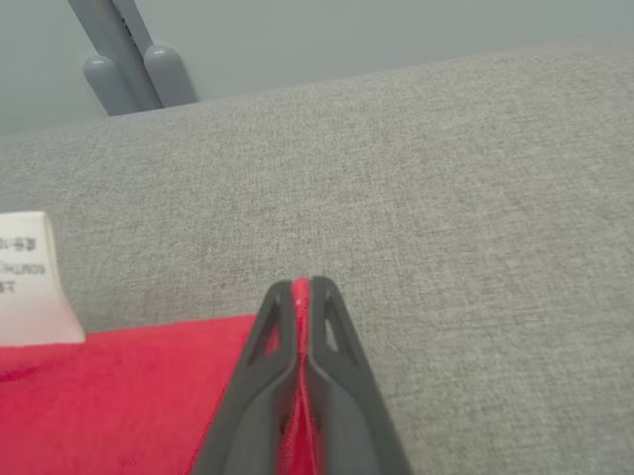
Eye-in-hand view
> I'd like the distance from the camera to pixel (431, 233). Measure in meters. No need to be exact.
0.14m
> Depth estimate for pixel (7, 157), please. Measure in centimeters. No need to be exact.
20cm
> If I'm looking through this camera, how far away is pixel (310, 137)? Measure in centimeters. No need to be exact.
18cm
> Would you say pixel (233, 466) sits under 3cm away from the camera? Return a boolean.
False
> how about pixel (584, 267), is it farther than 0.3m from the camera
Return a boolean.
False
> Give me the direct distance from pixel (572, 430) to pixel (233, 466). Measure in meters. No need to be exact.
0.08m
